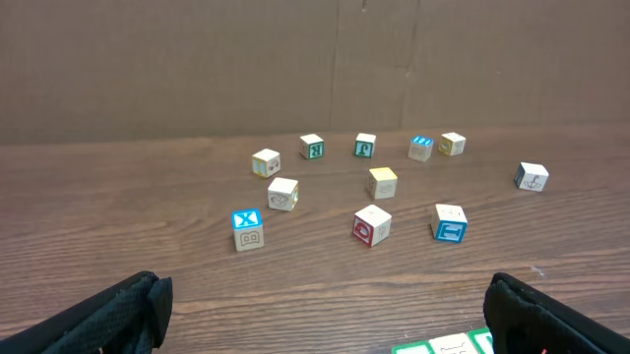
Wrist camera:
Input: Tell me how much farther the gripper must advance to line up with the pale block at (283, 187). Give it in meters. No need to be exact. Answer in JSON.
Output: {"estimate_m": 0.28}
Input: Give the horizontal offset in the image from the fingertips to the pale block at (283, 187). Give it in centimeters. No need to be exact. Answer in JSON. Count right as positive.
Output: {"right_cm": -4}
